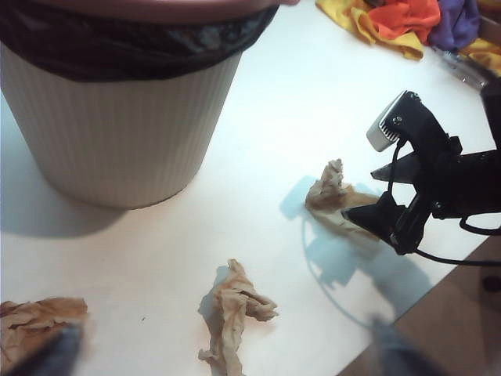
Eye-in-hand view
Which way should the end effector shift to line up with the trash can, left or right?
1: left 2: right
Answer: 1: left
how much further forward from the fingertips to the trash can
1: 16.6 cm 2: 33.2 cm
Answer: 1: 16.6 cm
